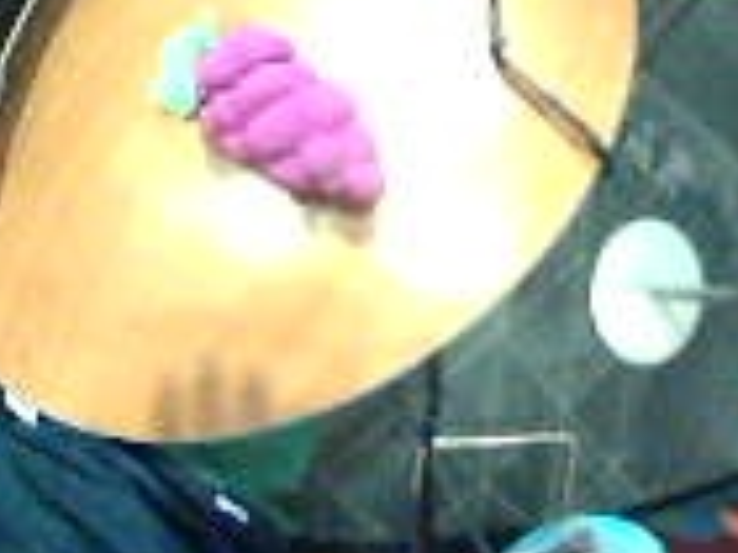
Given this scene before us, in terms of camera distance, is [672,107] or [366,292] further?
[672,107]

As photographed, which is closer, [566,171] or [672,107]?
[566,171]

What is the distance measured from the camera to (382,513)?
1.23 metres

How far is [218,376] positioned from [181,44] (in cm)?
21.7

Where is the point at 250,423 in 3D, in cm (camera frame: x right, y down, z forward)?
(-7.5, 9.3, 24.3)

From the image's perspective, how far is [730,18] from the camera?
1.03 metres

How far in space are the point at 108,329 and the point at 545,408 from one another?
1.27 meters

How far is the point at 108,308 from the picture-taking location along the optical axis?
0.793 feet

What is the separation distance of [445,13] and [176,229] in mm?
231

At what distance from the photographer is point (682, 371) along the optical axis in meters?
1.14

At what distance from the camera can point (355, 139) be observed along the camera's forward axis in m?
0.22

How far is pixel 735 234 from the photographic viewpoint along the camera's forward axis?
108.9 cm

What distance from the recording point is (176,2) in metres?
0.23

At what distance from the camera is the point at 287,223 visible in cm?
24.4

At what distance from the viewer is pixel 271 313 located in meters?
0.24

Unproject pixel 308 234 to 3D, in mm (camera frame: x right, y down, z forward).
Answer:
(-37, -25, 244)

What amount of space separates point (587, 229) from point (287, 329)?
1.21 meters

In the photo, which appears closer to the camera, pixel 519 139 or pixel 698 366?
pixel 519 139

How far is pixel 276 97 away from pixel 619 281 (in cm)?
125.1

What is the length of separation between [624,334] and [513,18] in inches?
47.27

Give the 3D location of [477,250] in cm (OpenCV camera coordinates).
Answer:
(6.7, -1.6, 24.2)
